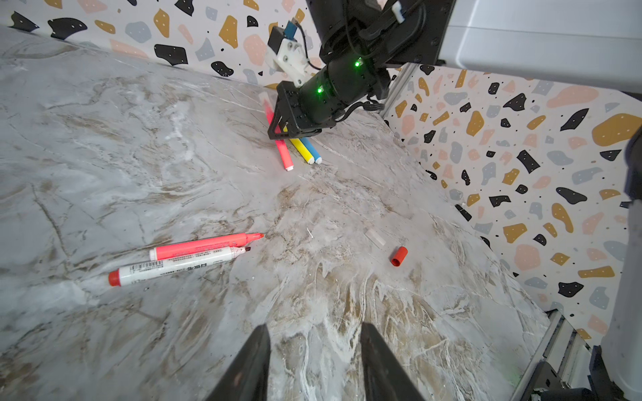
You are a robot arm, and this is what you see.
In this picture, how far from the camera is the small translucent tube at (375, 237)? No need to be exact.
roughly 0.40 meters

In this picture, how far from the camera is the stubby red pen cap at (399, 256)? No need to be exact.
roughly 0.39 meters

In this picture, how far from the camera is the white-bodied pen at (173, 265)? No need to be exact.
roughly 0.23 meters

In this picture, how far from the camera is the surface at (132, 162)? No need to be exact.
roughly 0.29 meters

